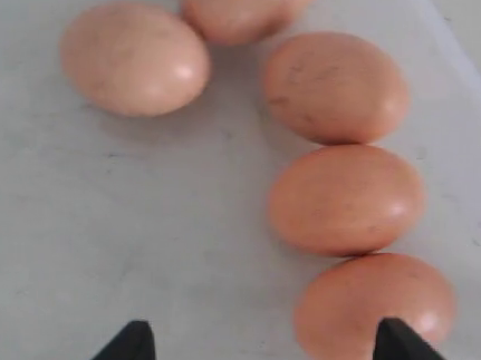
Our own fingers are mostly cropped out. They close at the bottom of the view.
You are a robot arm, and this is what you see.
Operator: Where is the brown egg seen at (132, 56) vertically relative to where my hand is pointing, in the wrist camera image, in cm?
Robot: 5.5 cm up relative to the gripper axis.
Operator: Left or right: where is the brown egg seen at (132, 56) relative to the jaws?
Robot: I'd say left.
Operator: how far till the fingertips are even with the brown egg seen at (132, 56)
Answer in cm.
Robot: About 10.3 cm along the axis.
